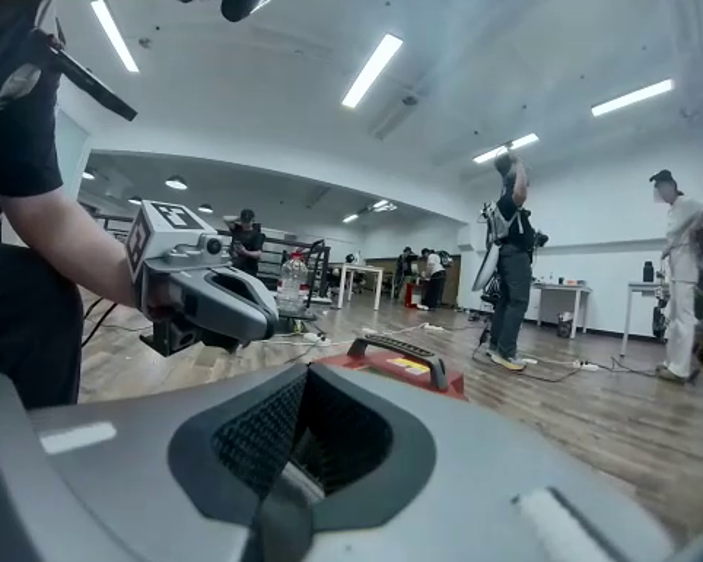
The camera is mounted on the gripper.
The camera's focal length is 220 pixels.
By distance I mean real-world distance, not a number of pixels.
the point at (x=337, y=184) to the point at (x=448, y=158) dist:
284 centimetres
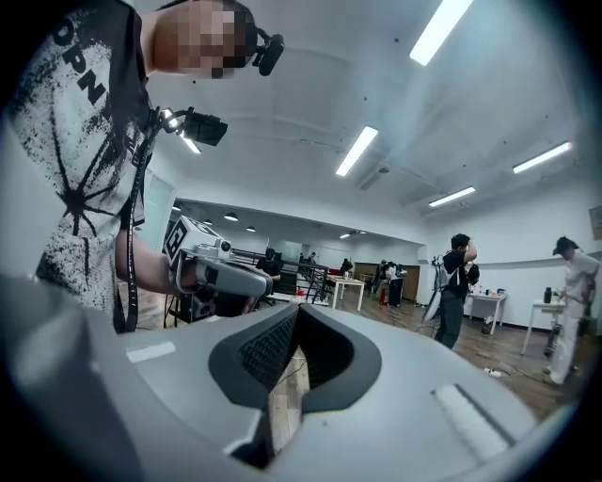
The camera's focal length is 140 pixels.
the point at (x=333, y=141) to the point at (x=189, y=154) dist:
428 centimetres
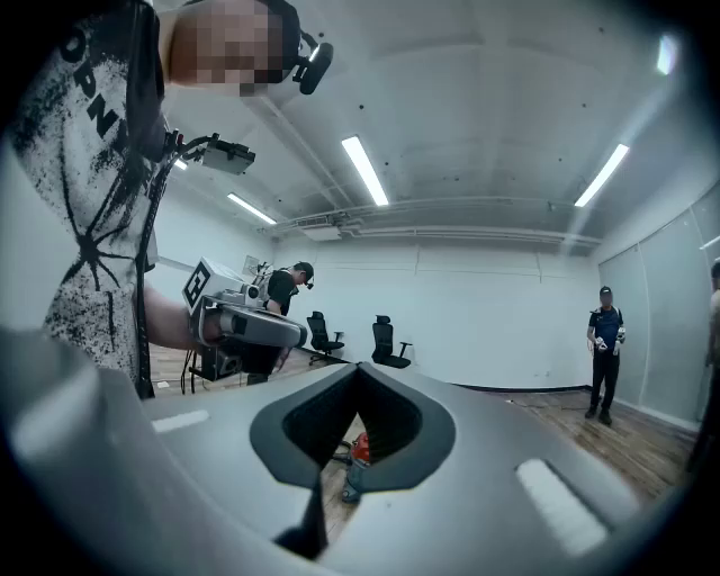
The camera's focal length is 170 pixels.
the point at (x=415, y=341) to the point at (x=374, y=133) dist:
374 centimetres
